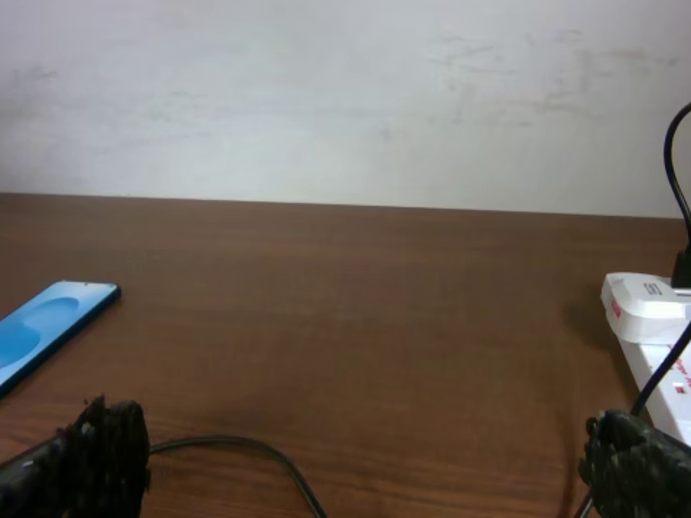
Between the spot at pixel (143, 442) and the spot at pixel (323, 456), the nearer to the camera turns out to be the spot at pixel (143, 442).
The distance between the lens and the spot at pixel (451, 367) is 0.353 metres.
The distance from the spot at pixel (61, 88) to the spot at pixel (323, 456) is 0.625 metres.
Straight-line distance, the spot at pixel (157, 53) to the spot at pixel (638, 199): 0.632 metres.
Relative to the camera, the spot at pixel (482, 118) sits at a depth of 0.555 metres.
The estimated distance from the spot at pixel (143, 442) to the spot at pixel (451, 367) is 0.287 metres.
